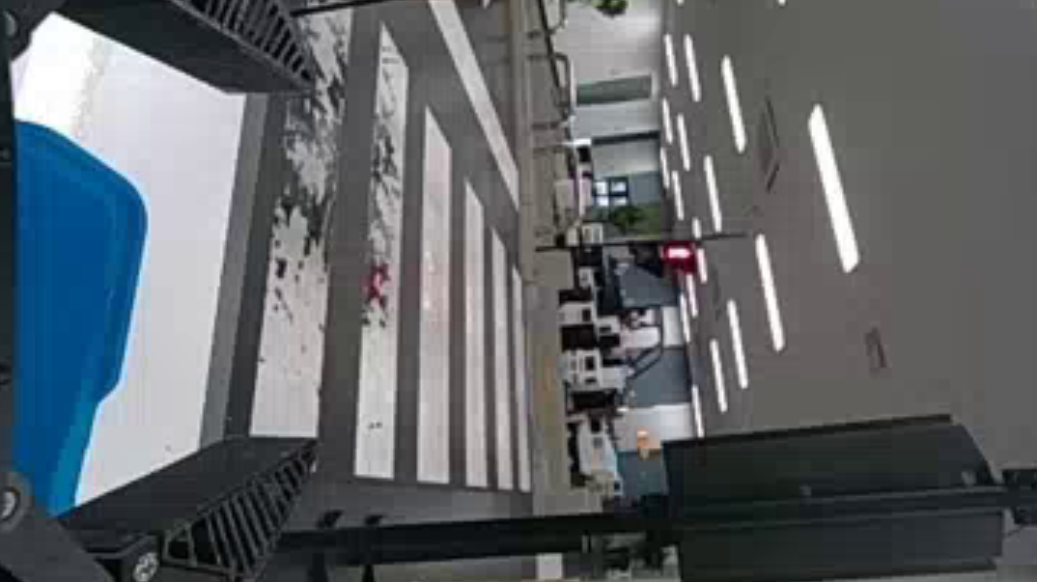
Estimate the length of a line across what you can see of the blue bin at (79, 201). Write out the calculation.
Actual span ≈ 16.8 cm
Opposite edges: (79, 476), (82, 152)
Span in pixels = √((82 − 79)² + (476 − 152)²) = 324 px
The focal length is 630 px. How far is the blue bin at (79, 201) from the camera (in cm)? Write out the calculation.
Depth = focal length × actual span / span in pixels = 630 × 16.8 / 324 = 32.7 cm
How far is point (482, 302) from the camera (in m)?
4.815
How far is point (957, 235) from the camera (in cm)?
296.2
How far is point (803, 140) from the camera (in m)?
5.091
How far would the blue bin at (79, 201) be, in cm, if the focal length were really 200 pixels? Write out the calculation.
Depth = focal length × actual span / span in pixels = 200 × 16.8 / 324 = 10.4 cm
